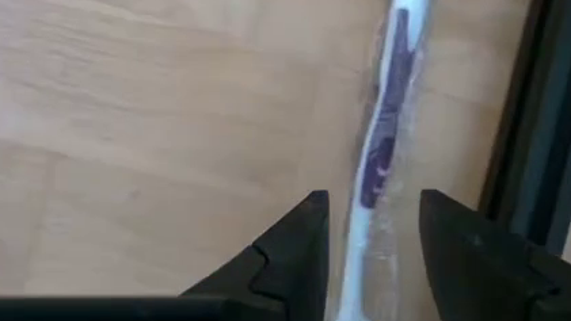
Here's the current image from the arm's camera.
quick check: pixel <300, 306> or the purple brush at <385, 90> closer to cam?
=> pixel <300, 306>
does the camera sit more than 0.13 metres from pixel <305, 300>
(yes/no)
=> no
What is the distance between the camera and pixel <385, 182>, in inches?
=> around 5.4 inches
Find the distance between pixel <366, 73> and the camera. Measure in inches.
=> around 5.4 inches
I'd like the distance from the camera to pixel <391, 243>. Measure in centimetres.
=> around 14.1 centimetres
